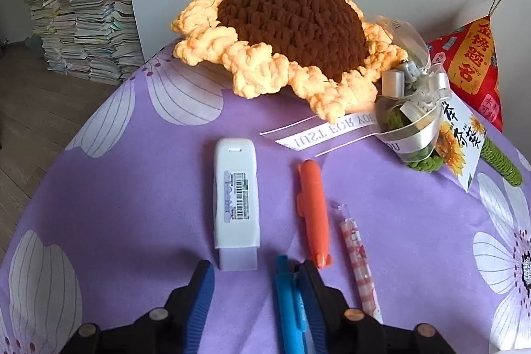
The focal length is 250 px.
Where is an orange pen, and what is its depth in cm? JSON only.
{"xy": [312, 215], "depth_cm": 13.7}
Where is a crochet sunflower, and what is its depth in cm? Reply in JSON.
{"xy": [286, 34], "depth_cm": 13.5}
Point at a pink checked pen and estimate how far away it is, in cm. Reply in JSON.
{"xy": [360, 264], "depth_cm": 13.0}
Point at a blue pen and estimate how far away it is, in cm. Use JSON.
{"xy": [291, 344], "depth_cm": 10.8}
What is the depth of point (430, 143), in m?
0.139
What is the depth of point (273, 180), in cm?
15.3
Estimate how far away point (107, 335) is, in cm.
6.6
